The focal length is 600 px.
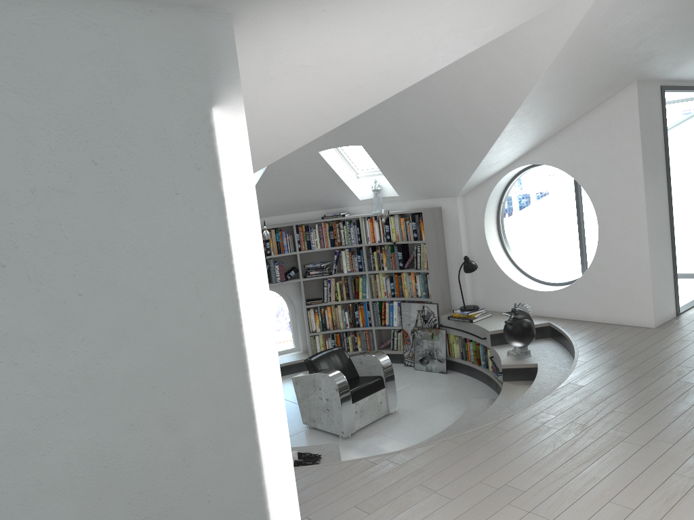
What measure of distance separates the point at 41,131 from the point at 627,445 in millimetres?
3641

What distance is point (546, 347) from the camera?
6407 millimetres

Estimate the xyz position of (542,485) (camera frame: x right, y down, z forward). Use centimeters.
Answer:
(110, 137, 338)

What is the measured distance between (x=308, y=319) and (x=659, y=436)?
203 inches

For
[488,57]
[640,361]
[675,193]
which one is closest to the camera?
[488,57]

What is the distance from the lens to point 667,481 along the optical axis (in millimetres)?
3277

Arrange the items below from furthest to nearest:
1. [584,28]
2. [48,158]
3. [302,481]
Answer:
[584,28], [302,481], [48,158]

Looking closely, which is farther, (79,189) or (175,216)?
(175,216)

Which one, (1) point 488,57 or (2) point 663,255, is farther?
(2) point 663,255

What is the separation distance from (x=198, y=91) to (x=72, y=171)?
61 centimetres

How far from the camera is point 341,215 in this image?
8.14 m

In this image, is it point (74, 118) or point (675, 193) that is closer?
point (74, 118)

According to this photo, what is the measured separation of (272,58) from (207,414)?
1753 mm

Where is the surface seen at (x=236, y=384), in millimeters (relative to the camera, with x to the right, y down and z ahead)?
(-479, 620, 2614)

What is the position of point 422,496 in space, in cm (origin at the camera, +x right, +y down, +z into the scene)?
(43, 145, 342)

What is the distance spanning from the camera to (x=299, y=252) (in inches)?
322

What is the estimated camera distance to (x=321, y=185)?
7.92m

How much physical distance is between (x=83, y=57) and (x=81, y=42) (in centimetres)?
6

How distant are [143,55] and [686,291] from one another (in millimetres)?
7141

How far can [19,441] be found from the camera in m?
2.08

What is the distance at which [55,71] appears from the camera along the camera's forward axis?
7.06 feet

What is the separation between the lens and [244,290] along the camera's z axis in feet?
8.66

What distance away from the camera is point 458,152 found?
20.9ft
